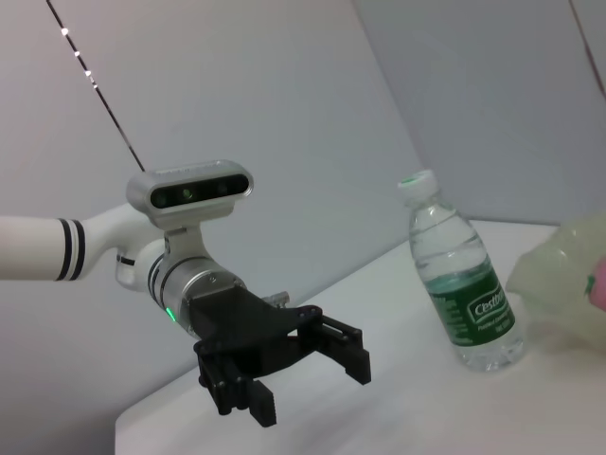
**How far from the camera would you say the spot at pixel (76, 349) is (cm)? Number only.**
79.6

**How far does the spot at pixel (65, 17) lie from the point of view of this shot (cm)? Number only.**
76.2

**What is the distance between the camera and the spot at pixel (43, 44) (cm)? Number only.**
75.5

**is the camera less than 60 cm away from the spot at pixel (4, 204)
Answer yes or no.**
no

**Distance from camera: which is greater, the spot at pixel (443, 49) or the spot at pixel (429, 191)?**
spot at pixel (443, 49)

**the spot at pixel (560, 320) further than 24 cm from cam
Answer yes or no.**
yes

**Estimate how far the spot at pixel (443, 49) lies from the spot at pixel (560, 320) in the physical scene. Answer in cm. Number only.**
43.0

